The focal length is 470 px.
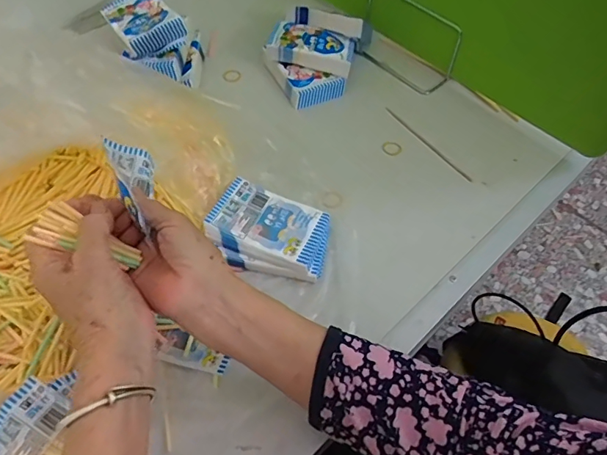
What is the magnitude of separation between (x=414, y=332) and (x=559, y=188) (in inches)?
9.60

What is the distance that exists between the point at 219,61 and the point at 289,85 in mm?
116

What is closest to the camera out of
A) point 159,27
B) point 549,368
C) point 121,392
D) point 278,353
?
point 121,392

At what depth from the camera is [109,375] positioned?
0.972 feet

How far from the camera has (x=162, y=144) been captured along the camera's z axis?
449 mm

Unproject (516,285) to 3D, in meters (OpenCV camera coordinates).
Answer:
(0.471, 0.129, 1.018)

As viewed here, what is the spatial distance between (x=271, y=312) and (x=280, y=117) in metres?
0.30

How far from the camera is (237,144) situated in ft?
1.63

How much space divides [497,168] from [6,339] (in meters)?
0.51

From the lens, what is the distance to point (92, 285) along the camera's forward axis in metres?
0.31

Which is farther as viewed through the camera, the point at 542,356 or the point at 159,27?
the point at 542,356

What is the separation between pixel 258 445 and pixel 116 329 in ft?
0.49

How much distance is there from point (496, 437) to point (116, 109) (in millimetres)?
389

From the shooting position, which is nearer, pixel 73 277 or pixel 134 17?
pixel 73 277

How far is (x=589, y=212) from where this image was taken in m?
1.11

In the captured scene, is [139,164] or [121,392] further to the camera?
[139,164]

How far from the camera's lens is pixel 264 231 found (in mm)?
459

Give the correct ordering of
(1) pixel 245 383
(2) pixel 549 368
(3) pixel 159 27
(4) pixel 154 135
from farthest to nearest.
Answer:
(2) pixel 549 368 → (3) pixel 159 27 → (4) pixel 154 135 → (1) pixel 245 383

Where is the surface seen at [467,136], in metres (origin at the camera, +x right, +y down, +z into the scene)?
(0.197, -0.108, 0.553)

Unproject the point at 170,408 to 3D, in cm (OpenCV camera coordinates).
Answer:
(-10.5, 14.4, 37.9)

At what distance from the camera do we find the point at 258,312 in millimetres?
344

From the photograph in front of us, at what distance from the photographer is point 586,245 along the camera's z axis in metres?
1.07

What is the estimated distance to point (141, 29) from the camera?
0.54 m
